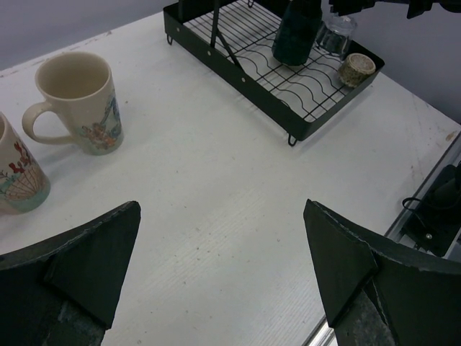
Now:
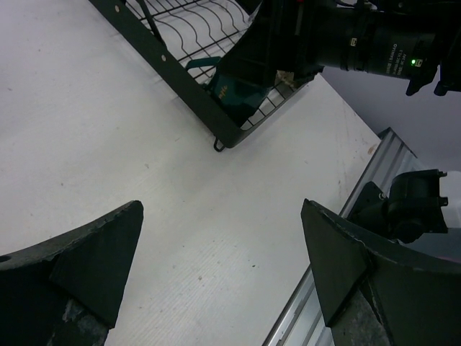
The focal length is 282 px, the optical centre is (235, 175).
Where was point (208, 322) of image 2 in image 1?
[290, 274]
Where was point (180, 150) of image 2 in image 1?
[260, 146]
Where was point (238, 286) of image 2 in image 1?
hidden
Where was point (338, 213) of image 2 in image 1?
[413, 195]
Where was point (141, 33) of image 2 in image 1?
[226, 66]
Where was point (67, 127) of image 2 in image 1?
[181, 136]
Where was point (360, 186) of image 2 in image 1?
[438, 169]
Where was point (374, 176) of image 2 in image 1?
[455, 161]
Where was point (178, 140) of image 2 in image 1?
[258, 140]
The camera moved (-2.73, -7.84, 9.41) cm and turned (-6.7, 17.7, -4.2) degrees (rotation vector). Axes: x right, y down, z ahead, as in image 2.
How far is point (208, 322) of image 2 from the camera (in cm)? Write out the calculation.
In image 1: (290, 274)
Lens distortion: small
Corrected for the turn = (290, 274) rotated by (6.7, -17.7, 4.2) degrees = (196, 238)
Disparity in y = 238 - 322 = -84 px
Pixels from centre = 238 - 175 = 63 px
Depth = (focal length * move down - pixels from centre * move ahead) / disparity = (282 * (-7.84) - 63 * 9.41) / (-84) = (-2210.88 - 592.83) / (-84) = -2803.71 / (-84) = 33.4 cm
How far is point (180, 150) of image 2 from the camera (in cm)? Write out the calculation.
In image 1: (260, 146)
Lens distortion: small
Corrected for the turn = (260, 146) rotated by (6.7, -17.7, 4.2) degrees = (175, 110)
Disparity in y = 110 - 150 = -40 px
Pixels from centre = 110 - 175 = -65 px
Depth = (focal length * move down - pixels from centre * move ahead) / disparity = (282 * (-7.84) - (-65) * 9.41) / (-40) = (-2210.88 - (-611.65)) / (-40) = -1599.23 / (-40) = 40.0 cm
